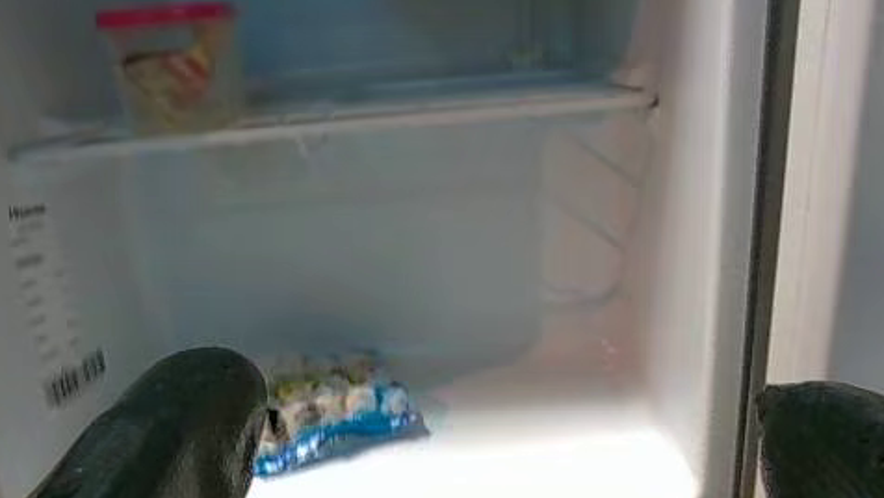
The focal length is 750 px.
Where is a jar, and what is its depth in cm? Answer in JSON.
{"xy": [169, 62], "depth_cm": 41.0}
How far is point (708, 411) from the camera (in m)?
0.360
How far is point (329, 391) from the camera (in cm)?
46.8
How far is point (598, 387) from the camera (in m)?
0.506
